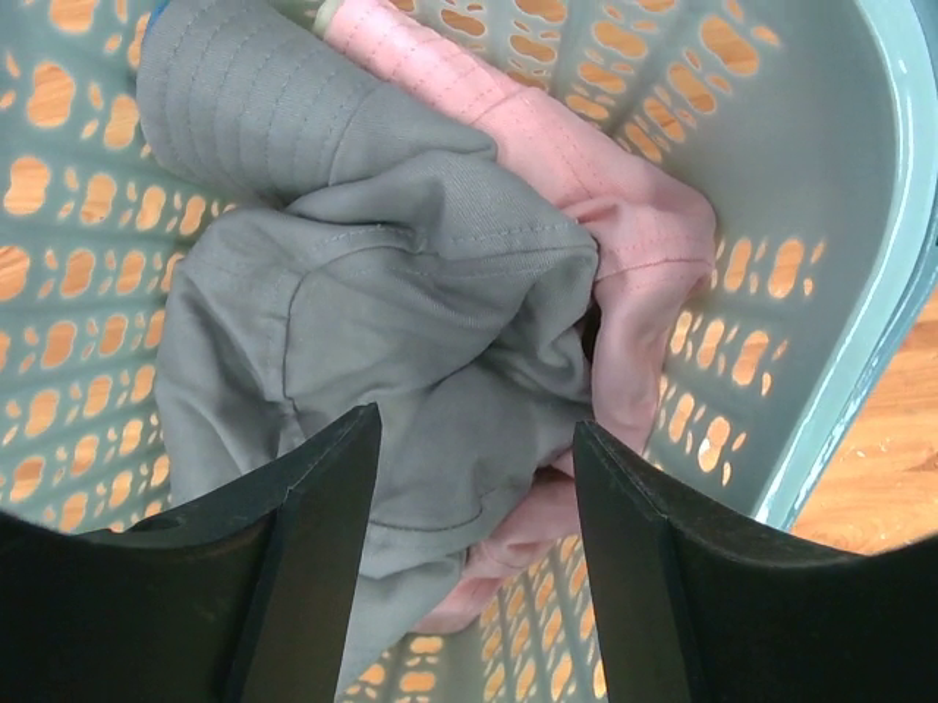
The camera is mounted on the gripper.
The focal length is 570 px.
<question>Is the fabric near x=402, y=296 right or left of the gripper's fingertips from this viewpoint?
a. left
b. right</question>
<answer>a</answer>
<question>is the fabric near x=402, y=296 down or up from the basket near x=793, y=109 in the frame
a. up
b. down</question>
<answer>b</answer>
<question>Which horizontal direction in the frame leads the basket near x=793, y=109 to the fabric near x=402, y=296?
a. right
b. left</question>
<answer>b</answer>
